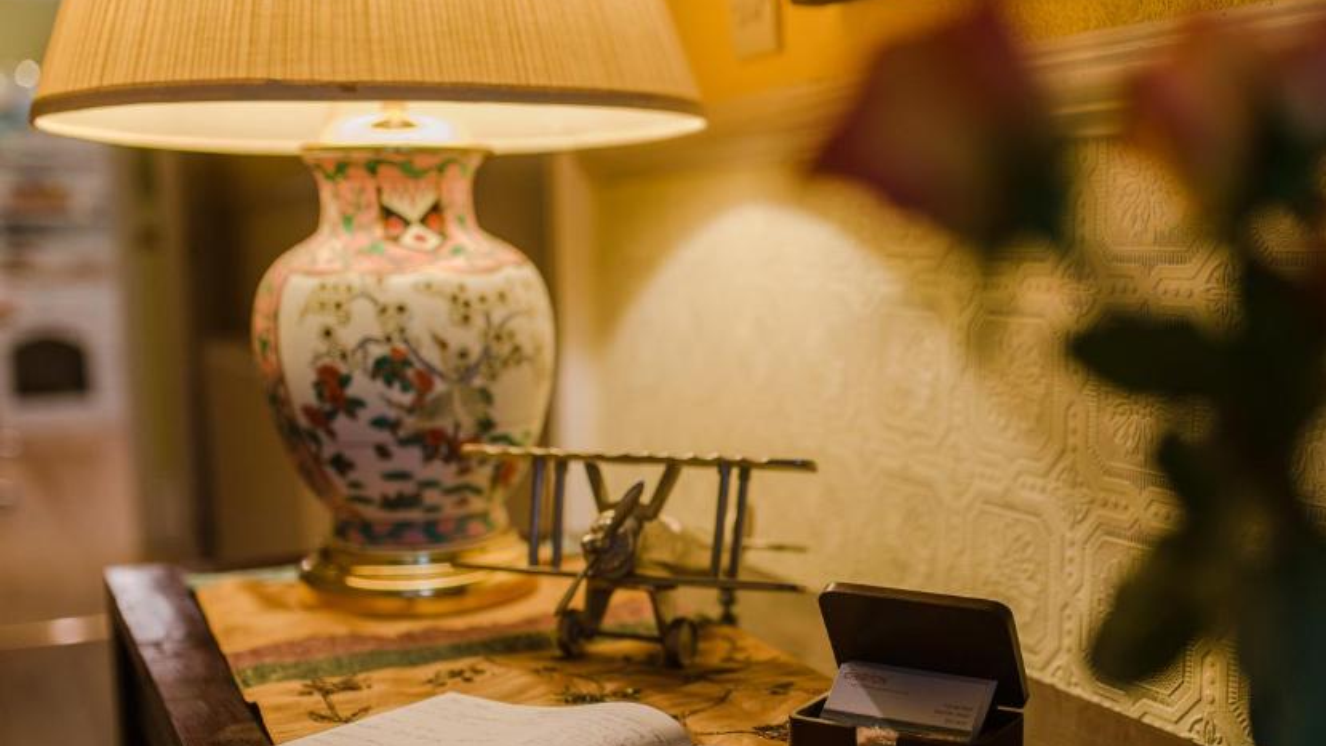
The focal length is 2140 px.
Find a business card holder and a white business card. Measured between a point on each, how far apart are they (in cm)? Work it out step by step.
Business card holder: at (922, 650), depth ≈ 112.8 cm
White business card: at (909, 698), depth ≈ 112.0 cm
Difference across the image ≈ 2.6 cm
Depth difference = 112.8 − 112.0 = 0.8 cm
Distance = √(difference across the image² + depth difference²) = √(2.6² + 0.8²) = 2.7 cm
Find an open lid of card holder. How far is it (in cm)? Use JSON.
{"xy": [928, 636], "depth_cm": 111.9}
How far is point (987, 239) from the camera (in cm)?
69.5
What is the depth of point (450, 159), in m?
1.48
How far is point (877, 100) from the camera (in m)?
0.68
